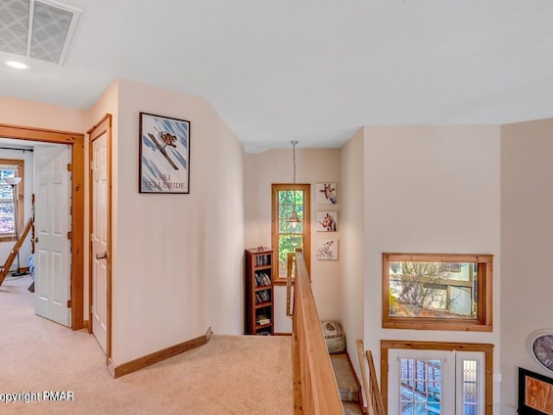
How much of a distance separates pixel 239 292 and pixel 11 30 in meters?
4.00

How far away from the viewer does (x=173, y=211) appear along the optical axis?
2.43 meters

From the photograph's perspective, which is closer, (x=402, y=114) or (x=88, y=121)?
(x=88, y=121)

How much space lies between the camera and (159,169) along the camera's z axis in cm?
232

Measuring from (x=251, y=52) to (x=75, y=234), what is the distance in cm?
242

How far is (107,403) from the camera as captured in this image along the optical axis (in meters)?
1.85

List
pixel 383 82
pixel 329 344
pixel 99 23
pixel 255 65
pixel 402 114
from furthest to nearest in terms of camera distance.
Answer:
pixel 329 344, pixel 402 114, pixel 383 82, pixel 255 65, pixel 99 23

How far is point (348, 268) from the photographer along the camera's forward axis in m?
4.85

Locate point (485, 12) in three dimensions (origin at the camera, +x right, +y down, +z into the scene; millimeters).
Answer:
(1099, -1027, 1569)

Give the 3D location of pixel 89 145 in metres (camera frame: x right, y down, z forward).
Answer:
(-1.88, -0.62, 2.82)

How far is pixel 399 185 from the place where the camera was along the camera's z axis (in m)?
3.93

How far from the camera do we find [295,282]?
7.74 ft

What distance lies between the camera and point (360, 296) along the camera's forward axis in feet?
13.4

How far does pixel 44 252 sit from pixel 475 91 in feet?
15.3

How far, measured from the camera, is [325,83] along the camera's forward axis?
245cm

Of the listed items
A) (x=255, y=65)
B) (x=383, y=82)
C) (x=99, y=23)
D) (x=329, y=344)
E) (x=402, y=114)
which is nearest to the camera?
(x=99, y=23)

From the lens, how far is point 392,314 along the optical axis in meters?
4.05

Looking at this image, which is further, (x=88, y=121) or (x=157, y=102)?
(x=88, y=121)

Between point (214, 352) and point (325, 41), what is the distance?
8.40ft

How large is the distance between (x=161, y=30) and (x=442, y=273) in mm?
4311

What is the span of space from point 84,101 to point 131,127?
2.83 feet

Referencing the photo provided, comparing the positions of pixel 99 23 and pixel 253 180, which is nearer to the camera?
pixel 99 23

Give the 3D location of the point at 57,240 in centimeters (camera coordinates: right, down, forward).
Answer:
(-231, 35, 293)
